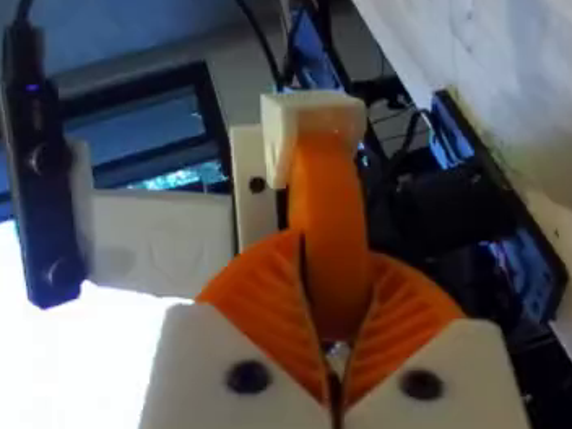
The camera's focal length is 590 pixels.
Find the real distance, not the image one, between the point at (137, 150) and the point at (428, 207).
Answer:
2222 millimetres.
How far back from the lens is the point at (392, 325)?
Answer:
157 millimetres.
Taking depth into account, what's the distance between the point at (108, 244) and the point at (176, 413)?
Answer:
225 millimetres.
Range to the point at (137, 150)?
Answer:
2514 millimetres.
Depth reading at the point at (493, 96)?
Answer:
401 millimetres.
